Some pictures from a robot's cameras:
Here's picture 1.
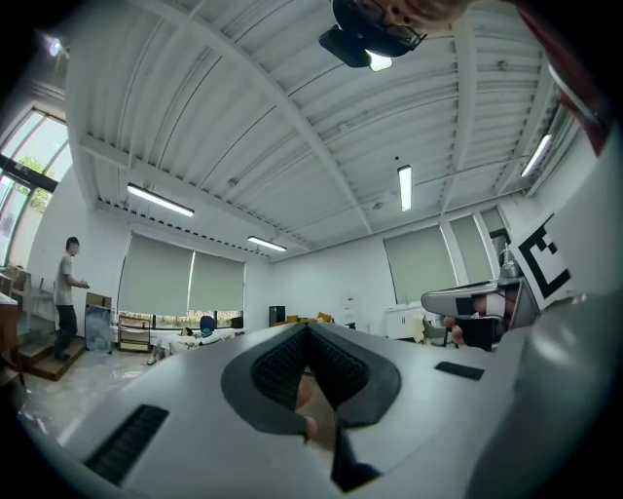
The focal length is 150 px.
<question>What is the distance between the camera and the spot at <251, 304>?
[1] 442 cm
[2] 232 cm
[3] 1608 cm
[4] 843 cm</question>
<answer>1</answer>
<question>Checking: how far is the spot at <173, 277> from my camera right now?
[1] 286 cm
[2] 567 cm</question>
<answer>1</answer>
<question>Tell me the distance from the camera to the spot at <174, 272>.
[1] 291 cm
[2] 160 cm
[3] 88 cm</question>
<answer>1</answer>
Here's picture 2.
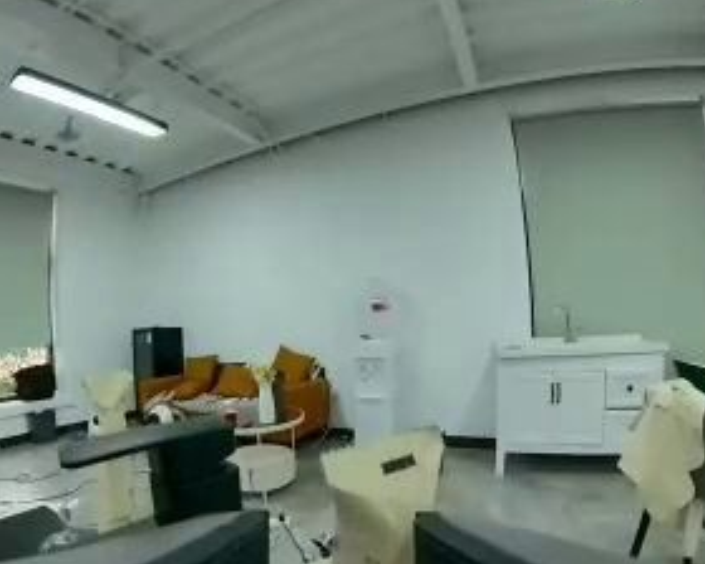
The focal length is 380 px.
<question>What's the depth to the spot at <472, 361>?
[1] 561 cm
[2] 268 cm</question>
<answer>2</answer>
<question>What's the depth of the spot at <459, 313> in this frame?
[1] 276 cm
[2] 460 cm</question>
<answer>1</answer>
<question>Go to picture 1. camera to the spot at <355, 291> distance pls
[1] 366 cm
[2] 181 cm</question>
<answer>1</answer>
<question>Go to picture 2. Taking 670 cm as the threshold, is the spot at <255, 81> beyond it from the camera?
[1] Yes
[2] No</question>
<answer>2</answer>
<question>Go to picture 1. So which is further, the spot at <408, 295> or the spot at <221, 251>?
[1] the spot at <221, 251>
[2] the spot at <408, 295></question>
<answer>1</answer>
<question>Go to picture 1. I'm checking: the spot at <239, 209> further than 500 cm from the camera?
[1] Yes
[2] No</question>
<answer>2</answer>
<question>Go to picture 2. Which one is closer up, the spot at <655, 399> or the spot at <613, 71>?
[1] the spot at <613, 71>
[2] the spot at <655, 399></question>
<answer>2</answer>
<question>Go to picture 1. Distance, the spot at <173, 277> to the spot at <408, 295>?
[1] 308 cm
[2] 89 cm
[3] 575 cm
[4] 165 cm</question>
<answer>3</answer>
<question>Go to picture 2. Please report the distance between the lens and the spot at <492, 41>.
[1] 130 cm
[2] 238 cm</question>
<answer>2</answer>
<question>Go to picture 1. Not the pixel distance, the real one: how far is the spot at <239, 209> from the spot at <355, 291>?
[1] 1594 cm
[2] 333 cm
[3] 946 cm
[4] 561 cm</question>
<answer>2</answer>
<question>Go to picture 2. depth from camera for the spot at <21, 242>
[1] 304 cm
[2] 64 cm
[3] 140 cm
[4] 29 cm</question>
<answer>1</answer>
